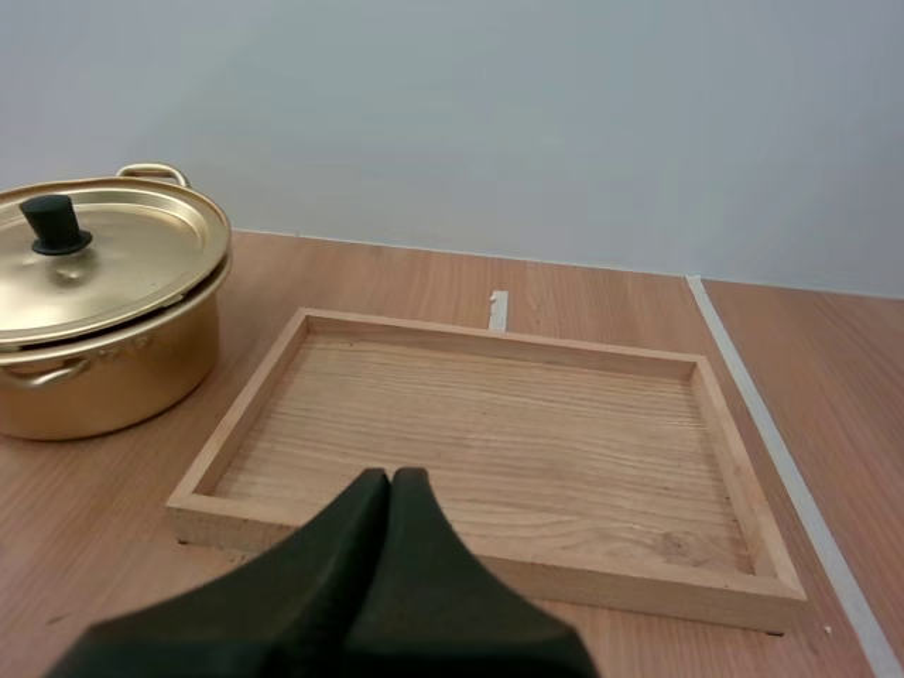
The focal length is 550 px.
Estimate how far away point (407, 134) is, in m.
0.433
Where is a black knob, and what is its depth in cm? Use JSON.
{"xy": [48, 212], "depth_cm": 27.4}
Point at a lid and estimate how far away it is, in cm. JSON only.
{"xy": [99, 253], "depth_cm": 29.1}
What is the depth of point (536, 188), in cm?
44.6
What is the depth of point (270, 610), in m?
0.057
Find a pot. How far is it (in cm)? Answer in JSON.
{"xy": [110, 328], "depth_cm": 25.2}
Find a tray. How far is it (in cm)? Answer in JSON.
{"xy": [588, 465], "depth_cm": 28.1}
